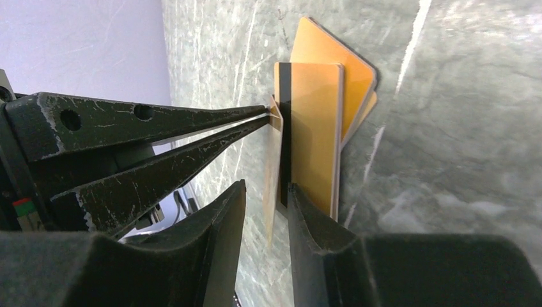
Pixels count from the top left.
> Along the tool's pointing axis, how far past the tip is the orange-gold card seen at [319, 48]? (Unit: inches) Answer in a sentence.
Measured along the approach axis, the fingertips are short of the orange-gold card seen at [319, 48] by 1.3 inches.
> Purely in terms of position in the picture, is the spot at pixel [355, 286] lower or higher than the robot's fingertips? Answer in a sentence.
In the picture, the spot at pixel [355, 286] appears lower than the robot's fingertips.
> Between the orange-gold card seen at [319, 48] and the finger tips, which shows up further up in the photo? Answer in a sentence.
The orange-gold card seen at [319, 48] is further up in the photo.
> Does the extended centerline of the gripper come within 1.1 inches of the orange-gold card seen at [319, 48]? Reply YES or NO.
NO
